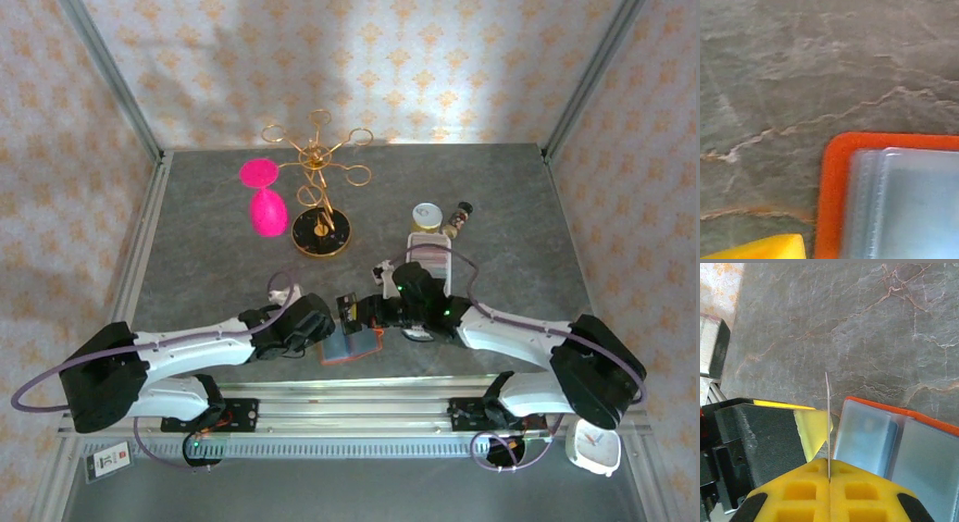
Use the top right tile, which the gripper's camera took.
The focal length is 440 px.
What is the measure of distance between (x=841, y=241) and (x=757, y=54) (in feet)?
0.181

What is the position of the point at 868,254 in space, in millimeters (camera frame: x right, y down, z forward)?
(11, 34, 121)

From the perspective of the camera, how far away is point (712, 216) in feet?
0.385

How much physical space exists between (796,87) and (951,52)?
0.160ft

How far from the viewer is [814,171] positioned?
12.3cm

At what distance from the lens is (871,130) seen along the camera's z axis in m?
0.126

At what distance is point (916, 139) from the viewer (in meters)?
0.126

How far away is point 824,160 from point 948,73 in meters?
0.046

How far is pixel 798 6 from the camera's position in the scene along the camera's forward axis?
0.114 m

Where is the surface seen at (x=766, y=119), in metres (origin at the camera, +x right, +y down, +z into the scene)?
(-0.016, -0.003, 0.117)

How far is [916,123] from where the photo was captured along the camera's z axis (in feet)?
0.425

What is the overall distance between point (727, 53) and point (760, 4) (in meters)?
0.015

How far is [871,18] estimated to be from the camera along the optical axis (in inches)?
4.73

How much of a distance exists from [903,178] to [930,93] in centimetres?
2.8

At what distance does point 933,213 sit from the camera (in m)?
0.123

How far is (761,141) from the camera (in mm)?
118

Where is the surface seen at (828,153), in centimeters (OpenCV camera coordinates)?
(0.0, 0.6, 12.2)

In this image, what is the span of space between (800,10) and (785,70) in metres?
0.016
